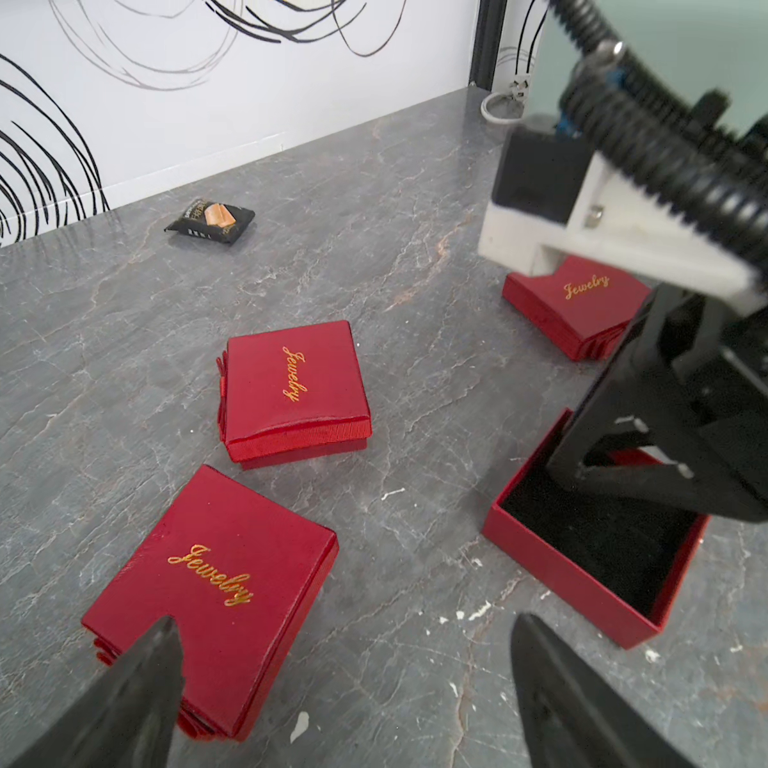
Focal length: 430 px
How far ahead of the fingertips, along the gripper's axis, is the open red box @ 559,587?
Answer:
8.7 cm
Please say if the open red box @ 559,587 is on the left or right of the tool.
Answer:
right
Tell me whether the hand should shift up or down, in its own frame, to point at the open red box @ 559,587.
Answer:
down
